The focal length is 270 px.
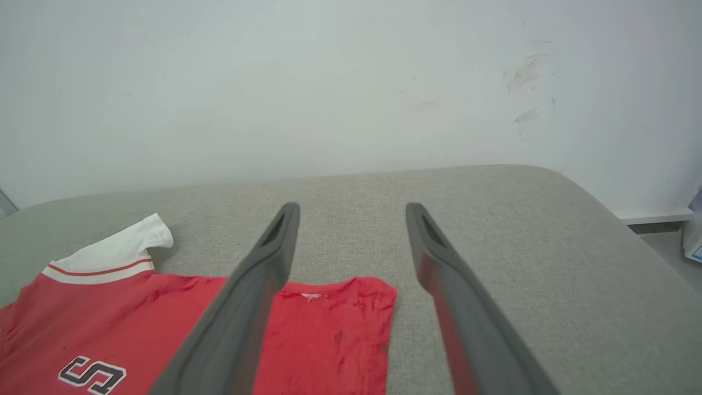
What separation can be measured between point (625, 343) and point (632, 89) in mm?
570

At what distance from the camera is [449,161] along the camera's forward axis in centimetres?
61.8

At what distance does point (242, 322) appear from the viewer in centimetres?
6.2

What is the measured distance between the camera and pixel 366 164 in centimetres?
63.6

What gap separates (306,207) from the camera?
0.39 m

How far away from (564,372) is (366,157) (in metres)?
0.50

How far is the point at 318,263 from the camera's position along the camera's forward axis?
295 millimetres

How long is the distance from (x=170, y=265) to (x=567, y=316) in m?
0.41

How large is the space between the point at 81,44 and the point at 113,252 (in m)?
0.50

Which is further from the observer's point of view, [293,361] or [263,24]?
[263,24]

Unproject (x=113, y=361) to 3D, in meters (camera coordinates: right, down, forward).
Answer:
(-0.208, 0.149, 0.224)

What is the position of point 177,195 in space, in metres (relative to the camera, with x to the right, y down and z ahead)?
(-0.310, 0.003, 0.479)

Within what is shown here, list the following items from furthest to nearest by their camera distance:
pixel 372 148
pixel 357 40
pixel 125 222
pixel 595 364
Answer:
1. pixel 372 148
2. pixel 357 40
3. pixel 125 222
4. pixel 595 364

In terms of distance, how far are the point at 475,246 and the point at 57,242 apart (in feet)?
1.98

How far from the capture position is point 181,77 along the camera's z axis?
0.56 metres

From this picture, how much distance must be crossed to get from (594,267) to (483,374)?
1.009 feet

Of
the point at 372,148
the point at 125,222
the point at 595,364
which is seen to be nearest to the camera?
the point at 595,364

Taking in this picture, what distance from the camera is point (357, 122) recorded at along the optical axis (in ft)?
1.91

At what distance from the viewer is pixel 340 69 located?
0.53 meters

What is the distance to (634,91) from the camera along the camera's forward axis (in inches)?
20.04

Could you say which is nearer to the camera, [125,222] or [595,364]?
[595,364]

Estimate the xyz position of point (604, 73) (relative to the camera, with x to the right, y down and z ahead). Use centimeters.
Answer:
(49.9, -23.4, 49.7)

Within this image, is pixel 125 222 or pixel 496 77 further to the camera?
pixel 496 77
